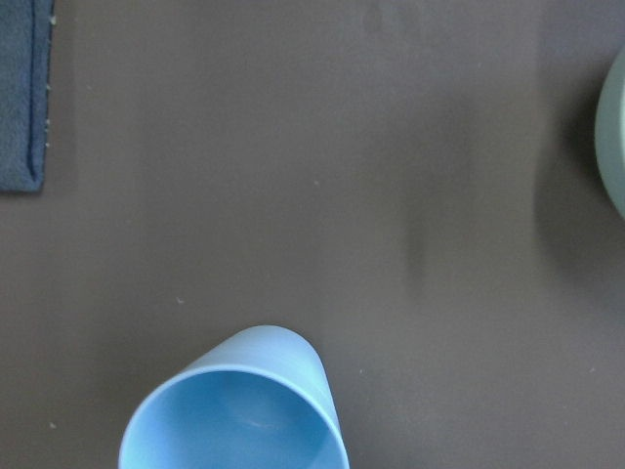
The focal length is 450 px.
[request] From the camera's point of view, is the spot at <332, 250> more than 90 mm away?
[reply] Yes
[request] I need the actual distance from the spot at <142, 443> to the spot at <287, 373>, not the on-screen one. Measure in mm.
[reply] Roughly 59 mm.
[request] Depth ordering question: the spot at <142, 443> in front of the spot at <126, 80> relative to the camera?
[reply] Yes
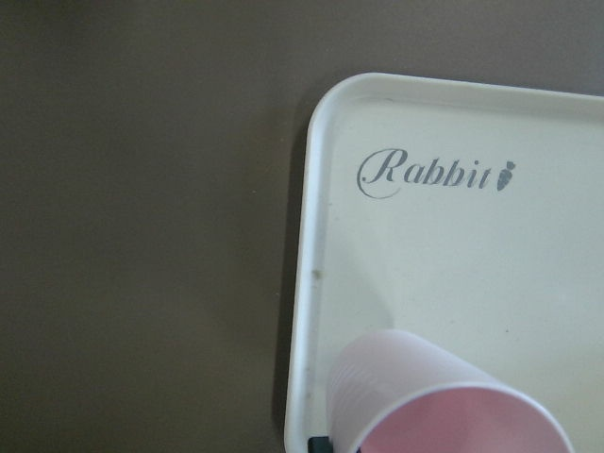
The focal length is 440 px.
[request] From the camera's point of view, is the spot at <424, 55> more than 400 mm away?
[reply] No
[request] I need the actual distance from the spot at <424, 55> to the spot at <245, 383>, not the on-screen one. Measure in mm.
[reply] Roughly 201 mm.
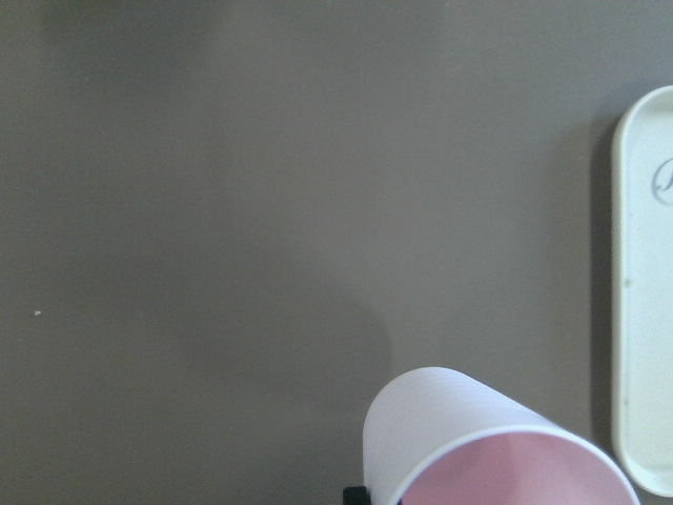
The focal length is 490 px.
[request] From the camera's point of view, is the spot at <119, 340> more than 520 mm away?
[reply] No
[request] I need the actual distance from the spot at <253, 37> to the spot at <574, 298>, not the on-screen one. Measure in mm.
[reply] Roughly 219 mm.
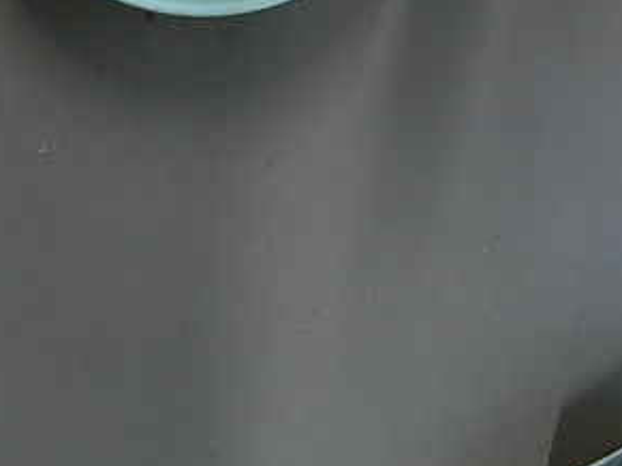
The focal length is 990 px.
[request] From the camera's point of view, is the spot at <281, 229> more than 200 mm away?
[reply] Yes
[request] I need the actual distance from the spot at <101, 184> to the spot at <281, 229>, not the on-screen one. Measure in mm.
[reply] Roughly 63 mm.
